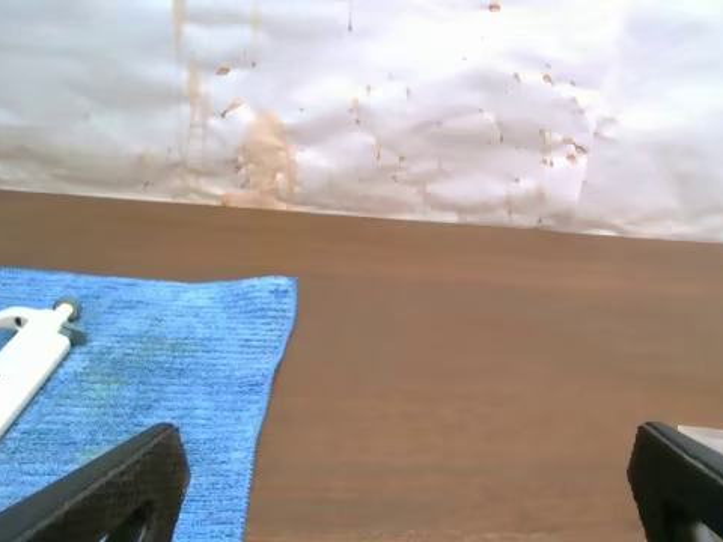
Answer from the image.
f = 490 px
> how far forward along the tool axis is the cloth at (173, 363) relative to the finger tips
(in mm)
I'd say 198mm.
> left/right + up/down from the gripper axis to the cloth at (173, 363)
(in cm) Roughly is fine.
It's 17cm left and 14cm down in the gripper's frame.
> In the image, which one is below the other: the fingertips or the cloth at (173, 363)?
In the image, the fingertips are below the cloth at (173, 363).
